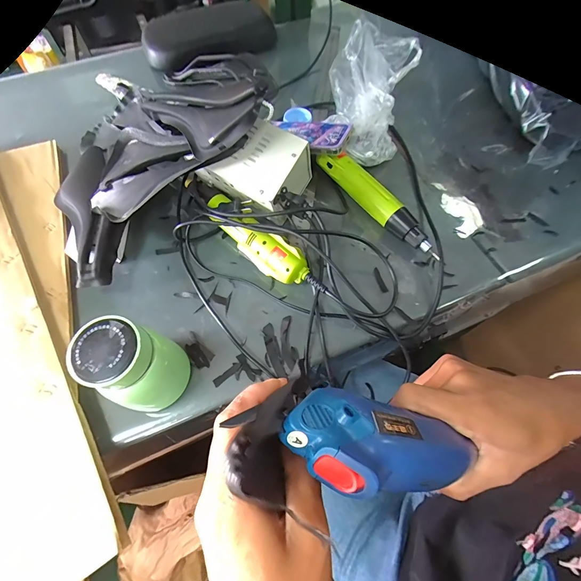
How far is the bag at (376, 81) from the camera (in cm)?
49.4
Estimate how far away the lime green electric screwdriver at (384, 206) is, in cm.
45.8
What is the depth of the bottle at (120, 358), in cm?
32.3
